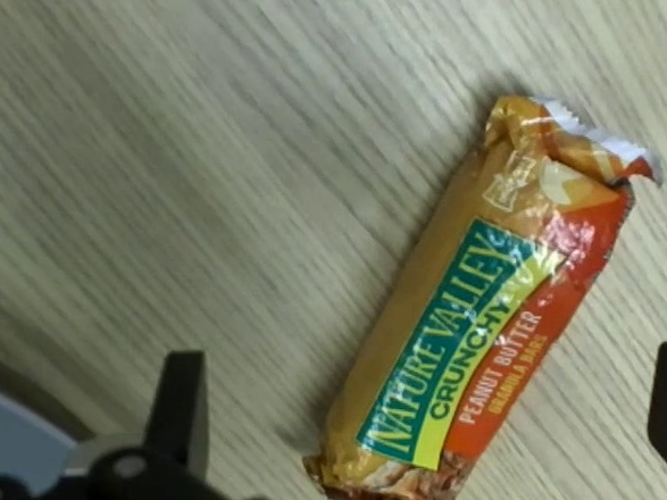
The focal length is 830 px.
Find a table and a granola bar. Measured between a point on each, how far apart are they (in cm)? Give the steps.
Table: at (86, 115), depth ≈ 19.5 cm
Granola bar: at (472, 328), depth ≈ 20.5 cm
Gap in the image plane ≈ 10.6 cm
Depth gap = 20.5 - 19.5 = 1.0 cm
Total distance = √(gap in the image plane² + depth gap²) = √(10.6² + 1.0²) = 10.6 cm
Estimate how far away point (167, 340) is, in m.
0.222
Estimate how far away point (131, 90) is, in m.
0.194
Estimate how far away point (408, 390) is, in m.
0.211
